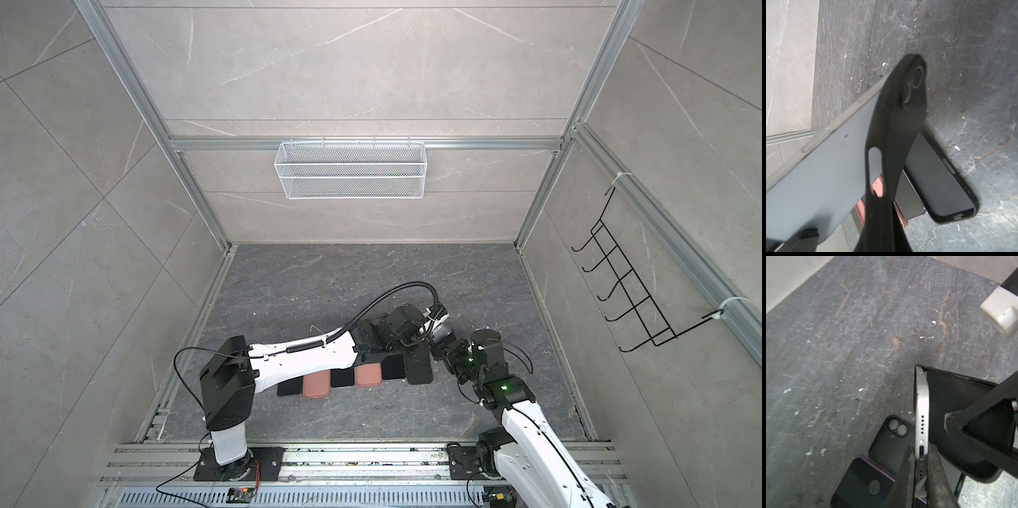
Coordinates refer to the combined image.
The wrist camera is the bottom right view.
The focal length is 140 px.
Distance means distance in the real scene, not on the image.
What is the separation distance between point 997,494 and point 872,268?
55.2cm

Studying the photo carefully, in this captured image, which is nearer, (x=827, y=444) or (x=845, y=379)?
(x=827, y=444)

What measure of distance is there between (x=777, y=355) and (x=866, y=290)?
24.9 cm

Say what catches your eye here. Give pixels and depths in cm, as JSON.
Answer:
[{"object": "purple-rimmed phone", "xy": [862, 485], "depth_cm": 23.6}, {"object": "empty black case", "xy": [888, 445], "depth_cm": 24.8}]

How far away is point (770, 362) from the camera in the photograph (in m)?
0.368

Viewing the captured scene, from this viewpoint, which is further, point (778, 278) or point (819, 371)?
point (778, 278)

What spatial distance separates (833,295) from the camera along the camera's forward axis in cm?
40.4

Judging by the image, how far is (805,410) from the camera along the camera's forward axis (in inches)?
12.15

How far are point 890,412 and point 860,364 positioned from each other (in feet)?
0.381

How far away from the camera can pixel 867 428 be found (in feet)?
0.877

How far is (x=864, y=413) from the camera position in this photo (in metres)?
0.278

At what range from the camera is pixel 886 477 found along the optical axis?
0.228 meters

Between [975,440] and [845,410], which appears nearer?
[975,440]

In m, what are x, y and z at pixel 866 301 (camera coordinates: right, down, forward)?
(-0.062, -0.192, 0.372)

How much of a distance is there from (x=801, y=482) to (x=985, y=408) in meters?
0.300

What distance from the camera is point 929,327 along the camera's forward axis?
304mm

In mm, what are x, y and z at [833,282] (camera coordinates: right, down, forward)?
(-156, -259, 423)

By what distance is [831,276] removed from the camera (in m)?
0.432
